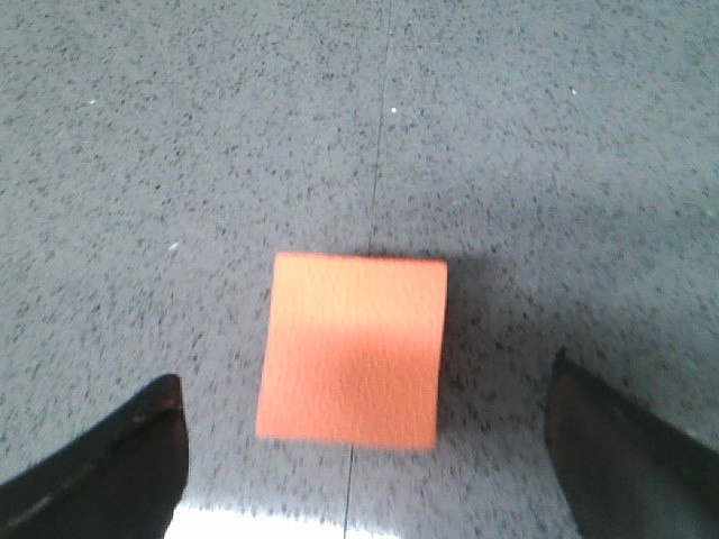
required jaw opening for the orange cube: 5.8 cm.
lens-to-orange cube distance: 18.2 cm.
